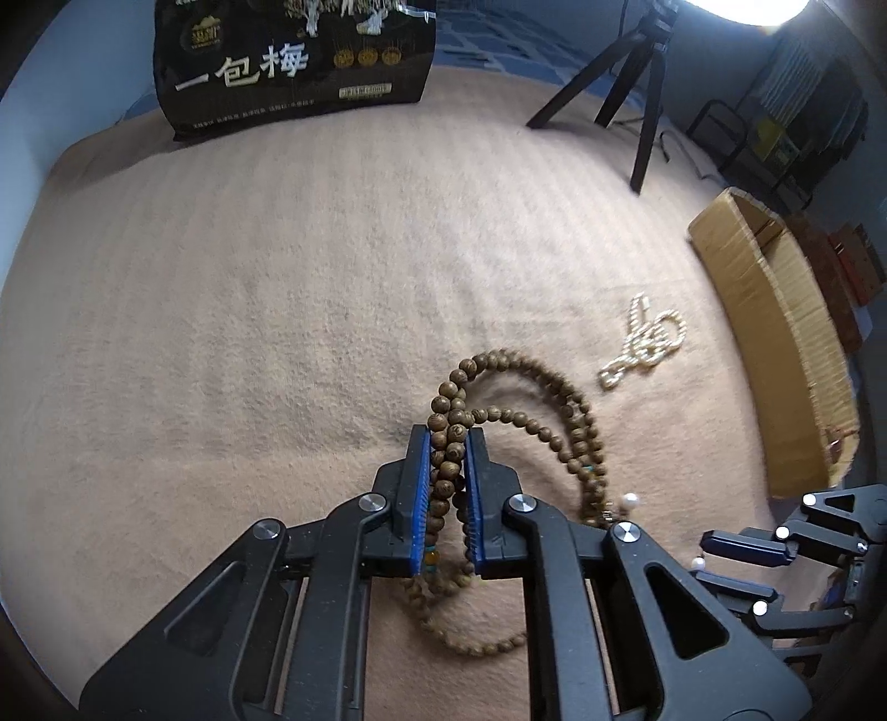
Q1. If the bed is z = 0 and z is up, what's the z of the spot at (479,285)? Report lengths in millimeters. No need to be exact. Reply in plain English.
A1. It's 0 millimeters up.

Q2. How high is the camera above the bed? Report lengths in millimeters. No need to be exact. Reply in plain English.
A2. The camera is at 144 millimeters.

